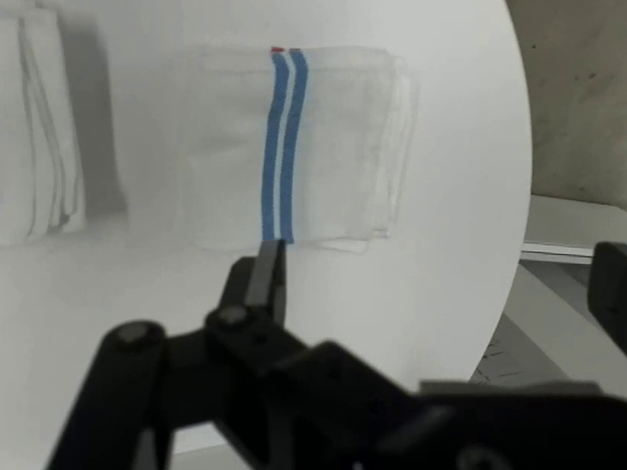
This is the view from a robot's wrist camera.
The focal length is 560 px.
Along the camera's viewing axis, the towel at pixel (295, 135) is 15.5 inches out.
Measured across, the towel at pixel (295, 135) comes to 6.9 inches.
